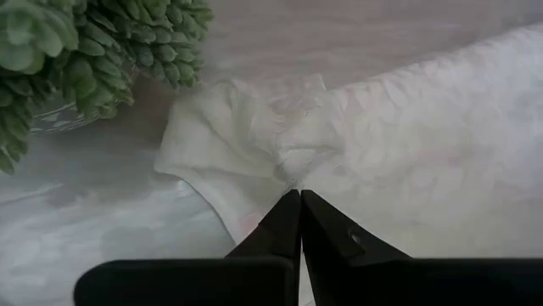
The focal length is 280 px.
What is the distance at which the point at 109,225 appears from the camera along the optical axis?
134 mm

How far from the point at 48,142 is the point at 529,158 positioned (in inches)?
12.26

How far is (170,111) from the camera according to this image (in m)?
0.148

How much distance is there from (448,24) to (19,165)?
0.311 m

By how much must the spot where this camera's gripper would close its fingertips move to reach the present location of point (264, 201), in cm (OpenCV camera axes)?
(-1.5, 0.6, 3.9)

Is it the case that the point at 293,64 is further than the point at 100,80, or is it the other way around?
the point at 293,64

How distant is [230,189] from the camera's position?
5.81 inches

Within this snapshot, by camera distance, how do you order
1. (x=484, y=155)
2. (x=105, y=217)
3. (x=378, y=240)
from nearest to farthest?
1. (x=378, y=240)
2. (x=105, y=217)
3. (x=484, y=155)

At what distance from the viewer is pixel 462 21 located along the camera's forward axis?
0.237 meters

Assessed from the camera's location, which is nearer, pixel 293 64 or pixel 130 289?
pixel 130 289

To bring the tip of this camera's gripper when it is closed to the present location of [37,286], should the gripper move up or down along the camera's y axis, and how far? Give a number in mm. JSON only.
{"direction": "down", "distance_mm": 40}

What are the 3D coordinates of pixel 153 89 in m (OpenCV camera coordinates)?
(-0.068, -0.037, 0.154)

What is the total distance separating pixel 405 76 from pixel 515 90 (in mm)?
95

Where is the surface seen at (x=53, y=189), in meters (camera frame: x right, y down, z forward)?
(-0.106, 0.016, 0.131)

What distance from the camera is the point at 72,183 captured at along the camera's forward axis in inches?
5.27

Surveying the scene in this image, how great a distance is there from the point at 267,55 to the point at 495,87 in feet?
0.577

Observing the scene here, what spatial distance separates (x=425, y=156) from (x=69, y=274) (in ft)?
0.692

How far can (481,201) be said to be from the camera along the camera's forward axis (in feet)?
0.602

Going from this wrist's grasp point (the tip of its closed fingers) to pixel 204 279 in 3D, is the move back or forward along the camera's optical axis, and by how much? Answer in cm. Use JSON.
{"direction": "back", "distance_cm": 7.4}

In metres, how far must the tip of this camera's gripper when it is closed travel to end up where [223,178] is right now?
0.054

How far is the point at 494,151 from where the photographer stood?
196 millimetres

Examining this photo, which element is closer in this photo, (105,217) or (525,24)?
(105,217)

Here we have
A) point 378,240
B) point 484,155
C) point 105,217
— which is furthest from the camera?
point 484,155

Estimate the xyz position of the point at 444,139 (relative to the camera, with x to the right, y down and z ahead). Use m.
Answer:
(0.118, -0.011, 0.189)

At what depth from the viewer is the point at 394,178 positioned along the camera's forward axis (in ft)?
0.572

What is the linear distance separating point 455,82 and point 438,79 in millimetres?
14

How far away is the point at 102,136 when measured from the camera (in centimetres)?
14.2
